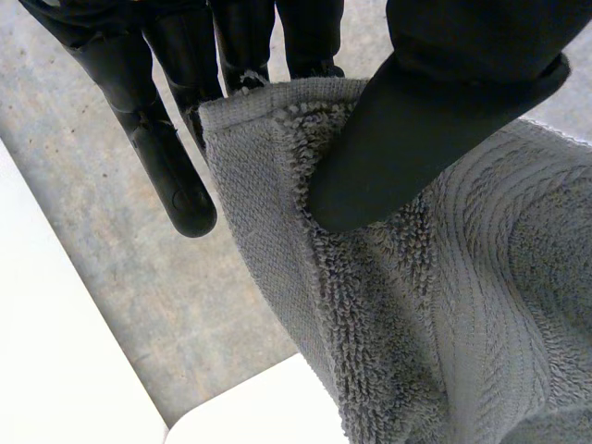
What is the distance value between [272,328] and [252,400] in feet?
0.444

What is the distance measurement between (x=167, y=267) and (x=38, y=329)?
23.0cm

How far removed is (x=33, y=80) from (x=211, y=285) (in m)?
0.474

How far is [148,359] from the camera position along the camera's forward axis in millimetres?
689

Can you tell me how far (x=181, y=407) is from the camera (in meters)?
0.700

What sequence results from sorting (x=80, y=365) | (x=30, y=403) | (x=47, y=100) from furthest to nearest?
1. (x=47, y=100)
2. (x=80, y=365)
3. (x=30, y=403)

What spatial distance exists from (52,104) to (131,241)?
10.86 inches

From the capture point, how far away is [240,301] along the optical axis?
703 mm

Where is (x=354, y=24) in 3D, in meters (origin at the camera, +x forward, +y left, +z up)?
(0.691, -0.111, 0.384)

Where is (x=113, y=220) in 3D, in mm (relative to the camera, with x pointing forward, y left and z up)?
(661, 336, 8)

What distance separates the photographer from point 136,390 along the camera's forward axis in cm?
64.5

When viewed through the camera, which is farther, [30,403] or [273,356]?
[273,356]

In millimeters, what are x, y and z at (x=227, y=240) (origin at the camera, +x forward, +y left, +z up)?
(690, 132, -28)

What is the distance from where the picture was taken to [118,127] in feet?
2.129

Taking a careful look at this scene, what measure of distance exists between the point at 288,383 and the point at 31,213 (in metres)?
0.521

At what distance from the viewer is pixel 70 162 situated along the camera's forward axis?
64.3 centimetres

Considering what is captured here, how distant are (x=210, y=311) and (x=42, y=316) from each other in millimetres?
273

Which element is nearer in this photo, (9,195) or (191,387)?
(9,195)

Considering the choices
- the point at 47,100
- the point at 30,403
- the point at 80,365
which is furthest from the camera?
the point at 47,100

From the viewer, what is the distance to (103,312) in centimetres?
67.0

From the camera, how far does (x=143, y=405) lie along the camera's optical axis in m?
0.644

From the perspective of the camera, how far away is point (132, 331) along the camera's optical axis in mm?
681

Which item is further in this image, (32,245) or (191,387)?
(191,387)
